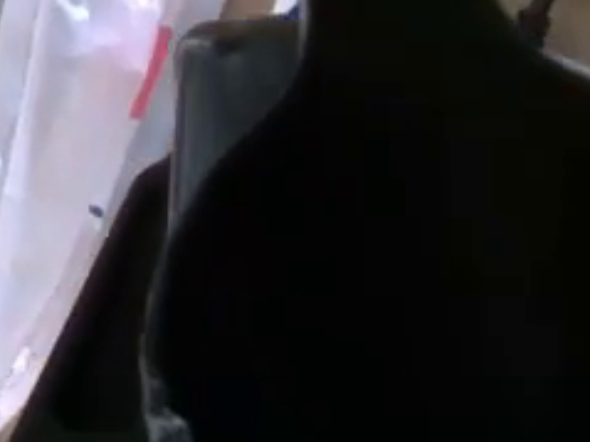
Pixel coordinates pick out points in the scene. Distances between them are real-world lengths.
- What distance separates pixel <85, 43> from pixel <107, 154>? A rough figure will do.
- The Euclidean distance from pixel <85, 43> to pixel <107, 154> measures 3 centimeters.
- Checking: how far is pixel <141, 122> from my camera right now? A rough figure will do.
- Pixel <141, 122> has a depth from the camera of 23 centimeters.
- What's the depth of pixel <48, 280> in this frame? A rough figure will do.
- Relative to the camera, pixel <48, 280> sits at a depth of 21 centimeters.
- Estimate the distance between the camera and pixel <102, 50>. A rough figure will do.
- Pixel <102, 50> lies at roughly 20 centimeters from the camera.
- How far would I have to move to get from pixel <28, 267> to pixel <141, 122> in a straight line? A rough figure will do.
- Between pixel <28, 267> and pixel <141, 122>, the distance is 5 centimeters.
